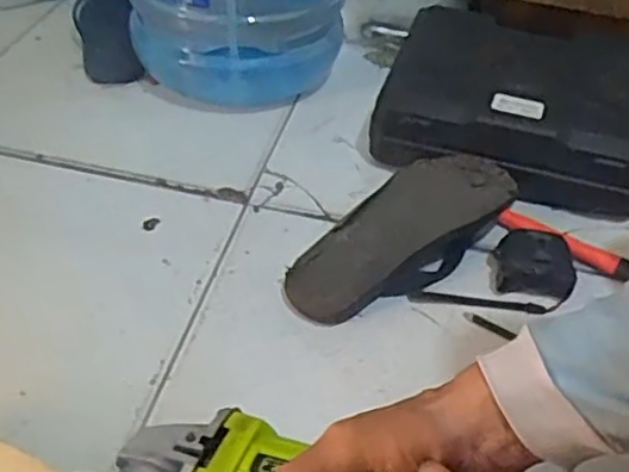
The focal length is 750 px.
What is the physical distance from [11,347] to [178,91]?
1.233 feet

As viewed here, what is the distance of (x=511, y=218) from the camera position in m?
0.747

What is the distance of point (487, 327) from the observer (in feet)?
2.157

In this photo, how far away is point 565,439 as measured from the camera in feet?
1.254

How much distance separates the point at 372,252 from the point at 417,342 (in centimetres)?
8.8

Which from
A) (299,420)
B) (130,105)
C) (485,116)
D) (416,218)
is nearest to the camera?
(299,420)

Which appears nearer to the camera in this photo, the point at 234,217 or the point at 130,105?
the point at 234,217

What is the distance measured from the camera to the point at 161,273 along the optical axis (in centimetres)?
68.6

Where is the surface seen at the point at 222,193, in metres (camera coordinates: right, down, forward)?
(-0.095, -0.044, 0.766)

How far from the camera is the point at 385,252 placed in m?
0.665

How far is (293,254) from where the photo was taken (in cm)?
71.2

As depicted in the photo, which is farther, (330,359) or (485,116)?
(485,116)

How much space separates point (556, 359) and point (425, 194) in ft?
1.127

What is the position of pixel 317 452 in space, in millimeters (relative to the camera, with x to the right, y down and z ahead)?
(1, 110, 382)

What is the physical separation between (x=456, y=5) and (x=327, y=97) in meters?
0.210

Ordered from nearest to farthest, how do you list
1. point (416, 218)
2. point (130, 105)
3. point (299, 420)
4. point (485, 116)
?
point (299, 420)
point (416, 218)
point (485, 116)
point (130, 105)

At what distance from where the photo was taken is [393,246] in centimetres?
66.8

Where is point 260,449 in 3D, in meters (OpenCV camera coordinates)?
(-0.031, 0.121, 0.421)

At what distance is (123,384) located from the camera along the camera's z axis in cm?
59.5

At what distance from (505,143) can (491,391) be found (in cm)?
41.1

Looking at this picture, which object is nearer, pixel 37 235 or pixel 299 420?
pixel 299 420

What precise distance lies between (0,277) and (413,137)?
0.421 metres

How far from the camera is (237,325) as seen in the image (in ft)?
2.126
